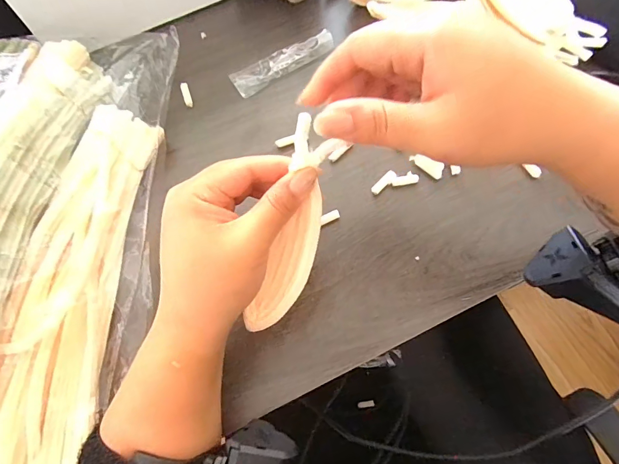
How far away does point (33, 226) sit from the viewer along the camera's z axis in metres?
0.279

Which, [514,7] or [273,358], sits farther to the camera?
[514,7]

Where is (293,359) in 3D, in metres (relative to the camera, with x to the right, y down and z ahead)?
(-0.012, 0.097, 0.276)

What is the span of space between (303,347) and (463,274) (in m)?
0.140

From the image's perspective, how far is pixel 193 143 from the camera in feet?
1.166

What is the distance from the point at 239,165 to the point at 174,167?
0.495ft

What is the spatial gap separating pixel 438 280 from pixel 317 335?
0.349ft

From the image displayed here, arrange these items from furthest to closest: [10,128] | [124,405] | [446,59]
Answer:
[10,128] > [124,405] > [446,59]

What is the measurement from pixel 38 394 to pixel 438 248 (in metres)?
0.318

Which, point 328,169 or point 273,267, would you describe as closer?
point 273,267

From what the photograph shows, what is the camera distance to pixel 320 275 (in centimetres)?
30.0

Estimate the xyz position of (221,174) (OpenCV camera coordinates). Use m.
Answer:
(-0.051, -0.033, 0.211)

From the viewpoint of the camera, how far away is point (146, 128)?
1.101ft

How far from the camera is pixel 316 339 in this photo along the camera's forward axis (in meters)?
0.281

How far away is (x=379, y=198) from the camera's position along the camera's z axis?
0.324 m

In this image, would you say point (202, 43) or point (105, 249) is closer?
point (105, 249)

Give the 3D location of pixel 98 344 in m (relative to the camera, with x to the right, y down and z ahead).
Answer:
(-0.161, 0.086, 0.278)

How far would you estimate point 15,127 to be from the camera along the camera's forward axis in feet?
0.906

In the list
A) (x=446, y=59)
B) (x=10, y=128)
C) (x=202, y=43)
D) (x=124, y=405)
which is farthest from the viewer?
(x=202, y=43)

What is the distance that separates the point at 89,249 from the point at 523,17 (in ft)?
1.486

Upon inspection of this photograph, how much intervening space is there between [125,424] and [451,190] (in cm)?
29.5

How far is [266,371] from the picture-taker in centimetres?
27.5

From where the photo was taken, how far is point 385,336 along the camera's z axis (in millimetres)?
284
